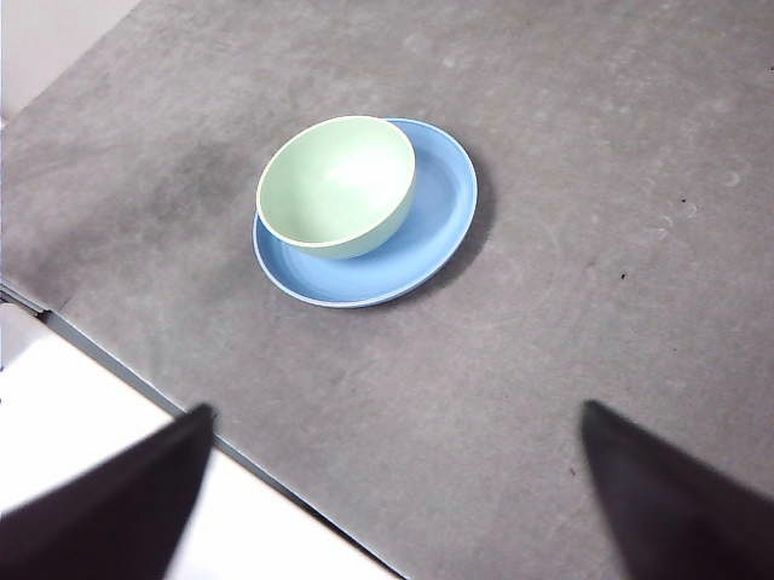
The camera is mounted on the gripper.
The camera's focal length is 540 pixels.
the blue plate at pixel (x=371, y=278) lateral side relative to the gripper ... left
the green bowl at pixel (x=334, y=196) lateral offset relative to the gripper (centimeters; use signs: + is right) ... -5.6
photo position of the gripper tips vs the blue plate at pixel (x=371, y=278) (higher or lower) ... lower
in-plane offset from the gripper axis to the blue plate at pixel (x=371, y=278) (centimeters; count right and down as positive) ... [-2.0, 8.1]
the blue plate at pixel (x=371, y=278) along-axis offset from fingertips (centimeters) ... 31.3
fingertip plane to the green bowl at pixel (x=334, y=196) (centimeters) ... 38.2
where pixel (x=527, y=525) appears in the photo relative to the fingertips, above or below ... below
